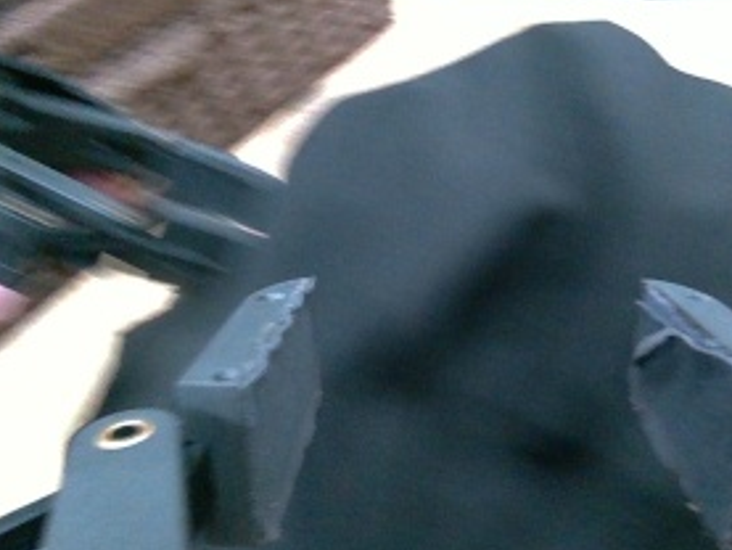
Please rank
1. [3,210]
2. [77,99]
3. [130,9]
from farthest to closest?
[130,9]
[77,99]
[3,210]

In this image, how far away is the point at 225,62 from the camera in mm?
366

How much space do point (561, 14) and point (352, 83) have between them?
148 millimetres

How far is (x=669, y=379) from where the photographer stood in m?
0.080

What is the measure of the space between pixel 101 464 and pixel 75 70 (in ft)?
1.067

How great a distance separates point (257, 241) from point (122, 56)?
21.9 cm

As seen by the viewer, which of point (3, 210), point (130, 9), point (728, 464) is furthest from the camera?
point (130, 9)

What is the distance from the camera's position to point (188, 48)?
35.0 centimetres

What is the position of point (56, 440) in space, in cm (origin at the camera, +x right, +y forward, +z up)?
(-14.0, 27.6, -7.6)

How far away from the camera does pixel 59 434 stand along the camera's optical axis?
0.910 ft

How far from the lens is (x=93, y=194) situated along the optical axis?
6.46 inches

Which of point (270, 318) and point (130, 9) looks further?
point (130, 9)

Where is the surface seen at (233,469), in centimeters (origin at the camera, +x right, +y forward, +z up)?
(-1.6, 7.1, -2.3)

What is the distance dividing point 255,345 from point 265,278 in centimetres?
10.4

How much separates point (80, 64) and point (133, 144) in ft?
0.513

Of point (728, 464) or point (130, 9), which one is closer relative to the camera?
point (728, 464)

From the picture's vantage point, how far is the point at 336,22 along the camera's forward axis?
1.336 feet

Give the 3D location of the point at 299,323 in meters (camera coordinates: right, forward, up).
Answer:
(-0.010, 0.092, -0.008)

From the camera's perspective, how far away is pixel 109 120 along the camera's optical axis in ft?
0.682

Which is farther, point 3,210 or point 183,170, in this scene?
point 183,170

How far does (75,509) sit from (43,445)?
256mm

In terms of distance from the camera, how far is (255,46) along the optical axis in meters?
0.374

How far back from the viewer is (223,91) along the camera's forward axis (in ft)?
1.219
